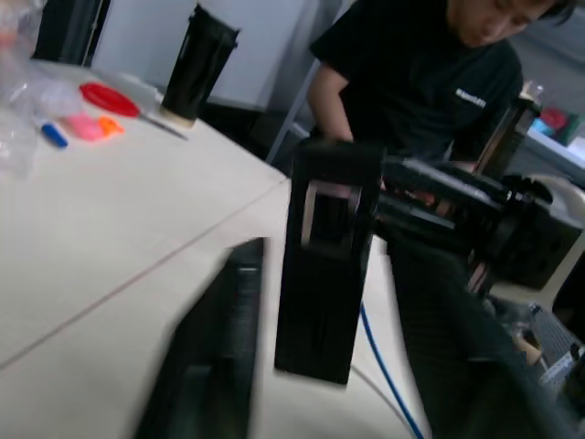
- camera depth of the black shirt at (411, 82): 0.885 metres
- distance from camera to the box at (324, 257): 0.097 metres
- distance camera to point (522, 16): 0.765 metres
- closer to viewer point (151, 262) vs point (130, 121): Point (151, 262)
